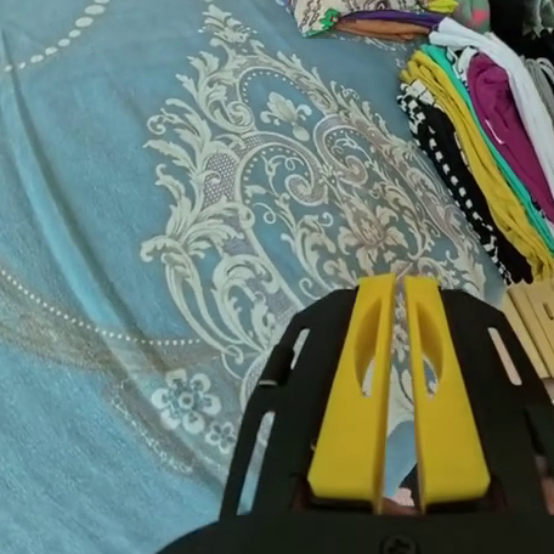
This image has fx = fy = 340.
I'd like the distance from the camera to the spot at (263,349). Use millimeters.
307 mm
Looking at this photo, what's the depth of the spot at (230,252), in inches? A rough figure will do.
13 in
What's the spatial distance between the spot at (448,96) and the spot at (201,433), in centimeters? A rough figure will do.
61 cm
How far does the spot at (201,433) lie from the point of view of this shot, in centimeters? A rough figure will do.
26 cm
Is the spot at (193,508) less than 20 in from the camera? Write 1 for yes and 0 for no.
1
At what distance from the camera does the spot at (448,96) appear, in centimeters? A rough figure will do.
50 cm
